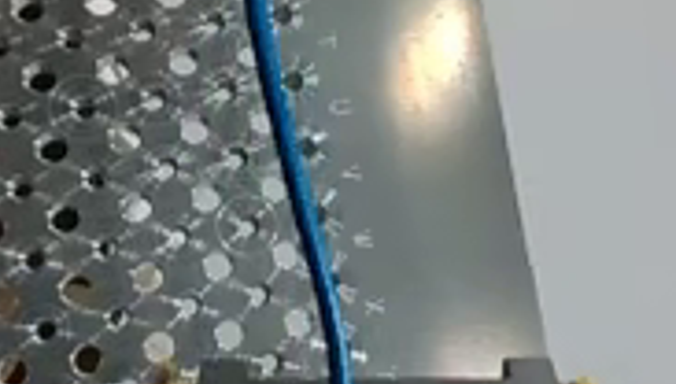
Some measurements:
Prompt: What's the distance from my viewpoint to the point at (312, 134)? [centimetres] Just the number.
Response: 32.6

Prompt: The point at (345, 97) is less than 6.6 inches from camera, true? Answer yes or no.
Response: No

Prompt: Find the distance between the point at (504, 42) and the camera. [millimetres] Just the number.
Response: 350

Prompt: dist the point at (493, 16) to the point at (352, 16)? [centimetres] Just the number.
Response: 4.7

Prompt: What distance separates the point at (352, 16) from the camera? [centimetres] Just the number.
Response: 33.4

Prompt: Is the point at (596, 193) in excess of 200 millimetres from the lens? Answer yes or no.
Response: Yes

